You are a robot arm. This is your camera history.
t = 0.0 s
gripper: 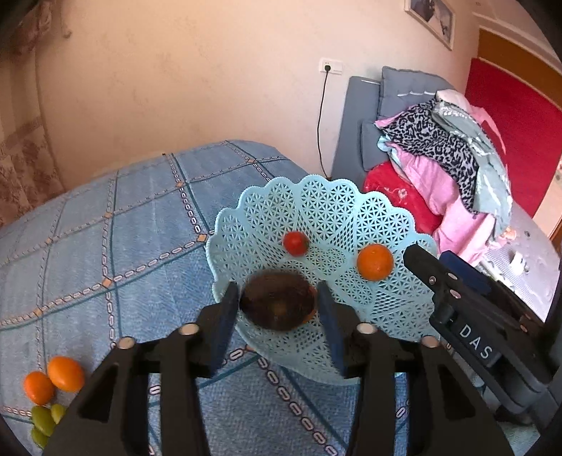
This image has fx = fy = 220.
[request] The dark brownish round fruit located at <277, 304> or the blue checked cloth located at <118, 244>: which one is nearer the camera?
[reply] the dark brownish round fruit
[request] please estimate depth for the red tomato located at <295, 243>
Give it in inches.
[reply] ~8.7 inches
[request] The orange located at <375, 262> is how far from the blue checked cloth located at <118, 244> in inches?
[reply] ~11.5 inches
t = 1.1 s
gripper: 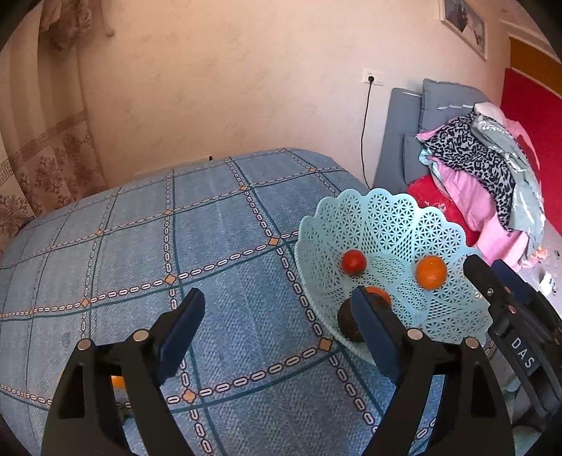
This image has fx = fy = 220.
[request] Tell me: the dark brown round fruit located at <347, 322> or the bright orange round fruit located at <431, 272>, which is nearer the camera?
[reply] the dark brown round fruit
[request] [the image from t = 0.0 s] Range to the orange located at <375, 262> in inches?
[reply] ~7.7 inches
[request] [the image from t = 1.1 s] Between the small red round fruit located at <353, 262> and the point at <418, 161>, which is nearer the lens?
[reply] the small red round fruit located at <353, 262>
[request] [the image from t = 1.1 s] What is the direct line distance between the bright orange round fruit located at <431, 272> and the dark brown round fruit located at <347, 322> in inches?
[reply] ~4.9 inches
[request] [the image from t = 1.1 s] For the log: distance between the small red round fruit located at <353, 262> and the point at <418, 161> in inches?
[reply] ~50.7 inches
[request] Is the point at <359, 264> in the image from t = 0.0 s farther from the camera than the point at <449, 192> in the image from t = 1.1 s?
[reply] no
